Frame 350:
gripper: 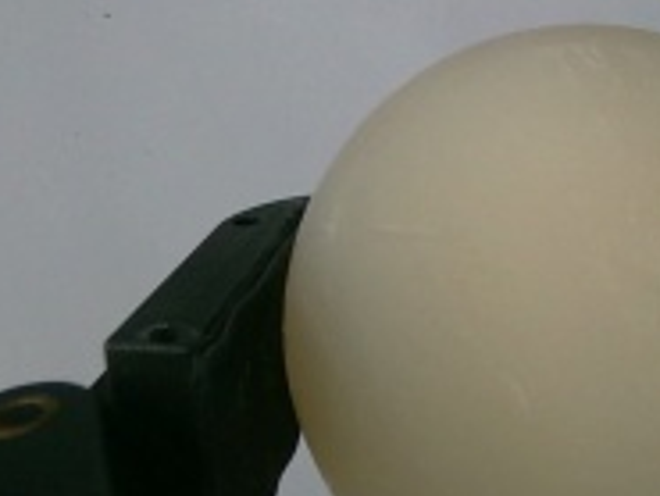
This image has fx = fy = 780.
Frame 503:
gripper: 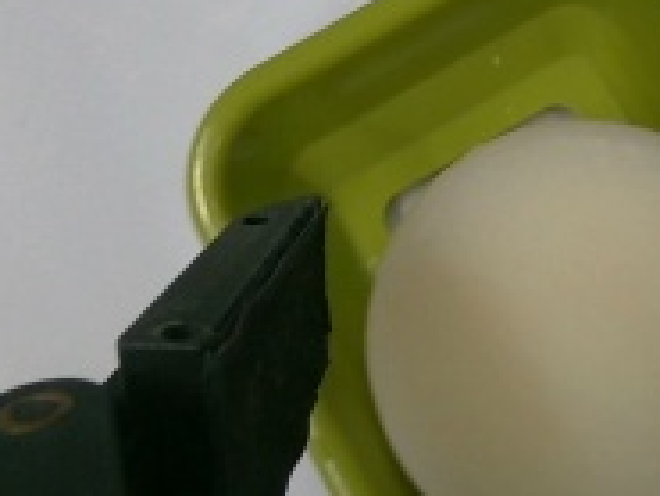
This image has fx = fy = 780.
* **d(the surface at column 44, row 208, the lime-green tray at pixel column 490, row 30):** 10.4 centimeters
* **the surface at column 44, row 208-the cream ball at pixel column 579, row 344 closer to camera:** the cream ball at pixel column 579, row 344
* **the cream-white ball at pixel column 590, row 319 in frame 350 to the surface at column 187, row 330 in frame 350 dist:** 3.6 centimeters
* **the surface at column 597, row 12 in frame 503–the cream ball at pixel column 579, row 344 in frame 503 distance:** 6.8 centimeters
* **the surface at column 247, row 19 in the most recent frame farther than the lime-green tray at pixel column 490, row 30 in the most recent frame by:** 3.6 centimeters
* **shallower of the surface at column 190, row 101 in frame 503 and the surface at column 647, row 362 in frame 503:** the surface at column 647, row 362 in frame 503
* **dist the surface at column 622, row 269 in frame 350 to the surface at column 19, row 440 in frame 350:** 5.2 centimeters
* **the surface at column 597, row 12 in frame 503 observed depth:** 13.8 centimeters
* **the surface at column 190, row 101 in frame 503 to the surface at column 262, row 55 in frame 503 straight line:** 1.8 centimeters
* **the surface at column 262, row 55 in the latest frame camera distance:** 17.3 centimeters
